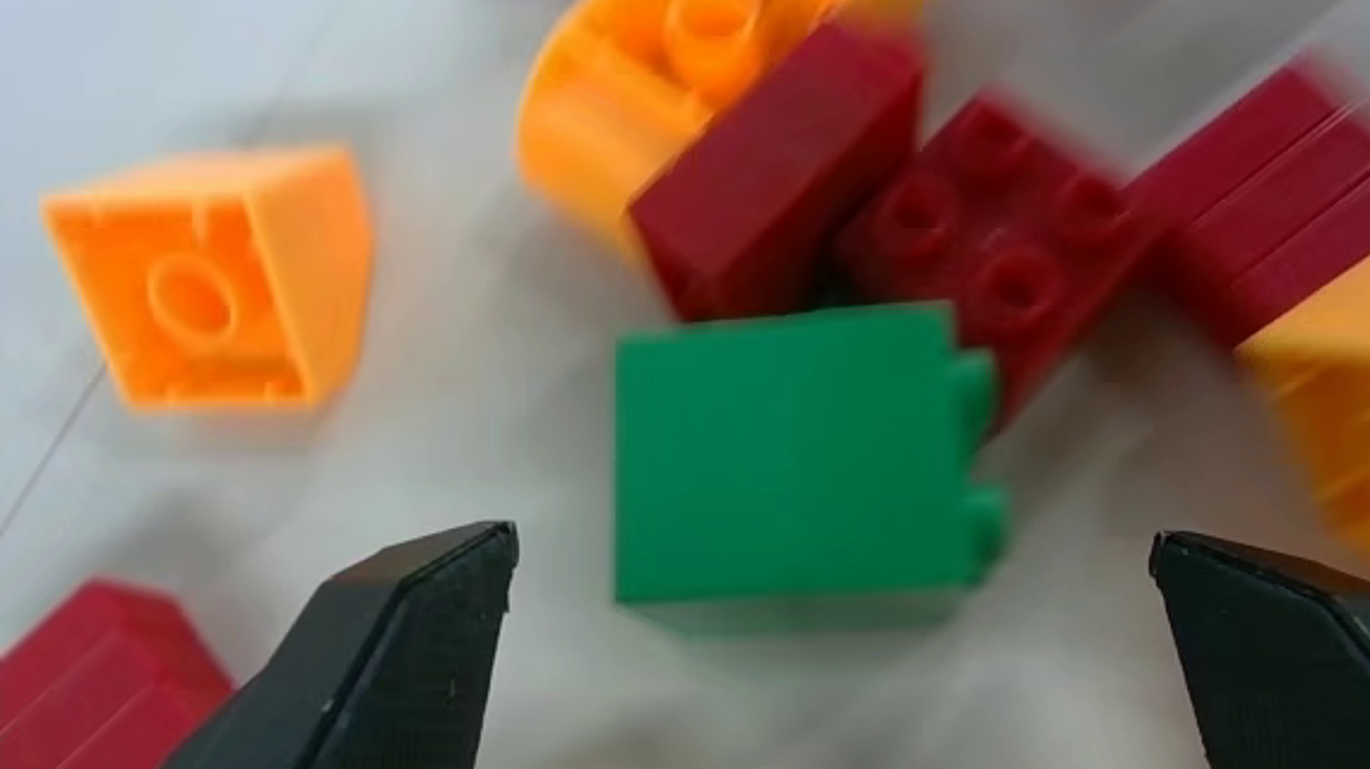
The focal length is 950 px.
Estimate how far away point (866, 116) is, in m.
0.118
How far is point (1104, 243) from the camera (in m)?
0.116
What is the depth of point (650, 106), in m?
0.130
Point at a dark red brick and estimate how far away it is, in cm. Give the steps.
Position in the image: (1010, 234)
Endpoints: (907, 168), (1089, 325)
Span in the image = sqrt((1089 - 907)**2 + (325 - 168)**2) = 240 px
Real span ~ 3.1 cm
Distance = focal length * real span / span in the image = 950 * 3.1 / 240 = 12.3 cm
